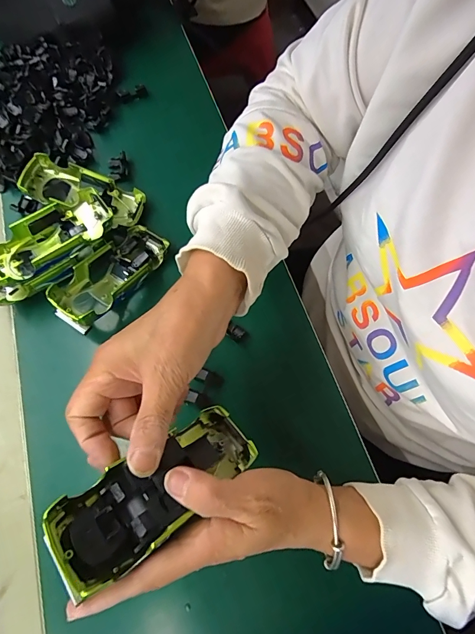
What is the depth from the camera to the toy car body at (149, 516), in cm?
23.2
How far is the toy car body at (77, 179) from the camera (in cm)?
42.1
